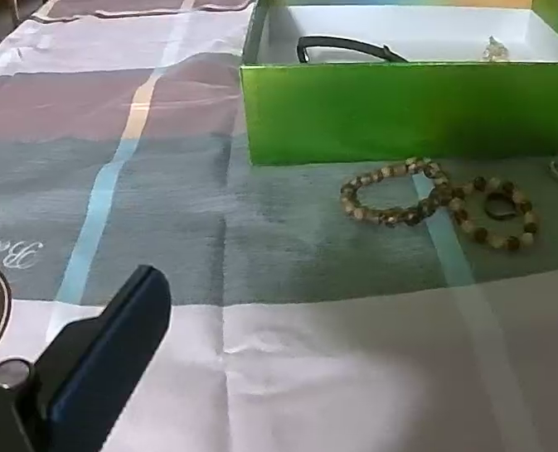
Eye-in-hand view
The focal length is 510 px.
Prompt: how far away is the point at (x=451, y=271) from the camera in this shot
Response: That's 0.261 metres.

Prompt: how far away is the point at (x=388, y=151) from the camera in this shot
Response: That's 0.327 metres.

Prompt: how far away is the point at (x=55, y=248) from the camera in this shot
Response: That's 0.290 metres.

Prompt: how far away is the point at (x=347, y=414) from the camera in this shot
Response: That's 0.209 metres.

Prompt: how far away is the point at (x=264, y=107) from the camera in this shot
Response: That's 0.306 metres.

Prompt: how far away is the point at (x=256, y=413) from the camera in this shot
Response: That's 0.214 metres.

